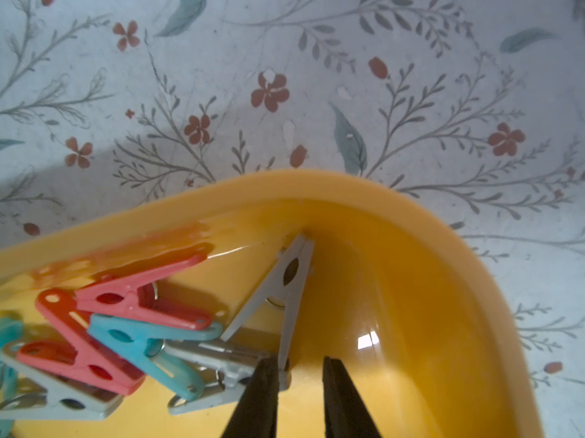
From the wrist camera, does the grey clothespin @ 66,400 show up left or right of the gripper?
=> Left, no doubt.
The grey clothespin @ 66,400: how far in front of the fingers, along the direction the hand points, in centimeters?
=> 0.8 centimeters more.
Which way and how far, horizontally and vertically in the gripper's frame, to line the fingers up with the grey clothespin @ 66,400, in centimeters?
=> It's 10.5 centimeters to the left and 2.8 centimeters down in the gripper's frame.
